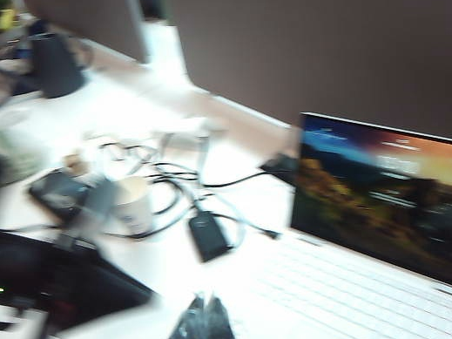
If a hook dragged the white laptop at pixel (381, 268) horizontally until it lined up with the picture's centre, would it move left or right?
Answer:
left
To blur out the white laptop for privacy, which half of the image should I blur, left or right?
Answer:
right
